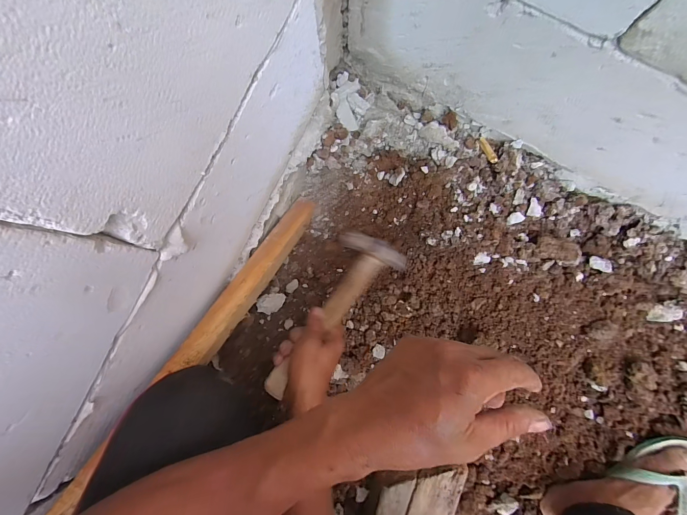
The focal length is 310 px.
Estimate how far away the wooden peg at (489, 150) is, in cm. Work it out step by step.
Opposite edges: (480, 136), (495, 163)
Actual span ~ 5.1 cm
Apparent span = sqrt((495 - 480)**2 + (163 - 136)**2) = 31 px
Depth = focal length * actual span / apparent span = 310 * 5.1 / 31 = 51.0 cm
